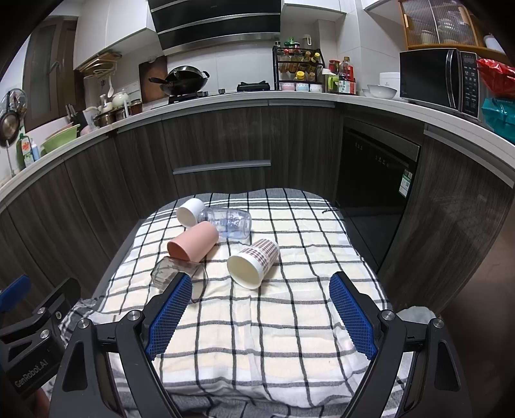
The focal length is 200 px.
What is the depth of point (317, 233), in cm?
47.7
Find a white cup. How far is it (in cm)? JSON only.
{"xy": [247, 267], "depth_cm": 33.1}
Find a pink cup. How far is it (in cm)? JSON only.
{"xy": [192, 246], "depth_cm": 37.6}
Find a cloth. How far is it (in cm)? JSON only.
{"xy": [272, 350], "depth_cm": 25.3}
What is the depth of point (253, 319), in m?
0.302
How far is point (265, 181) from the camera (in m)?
1.161
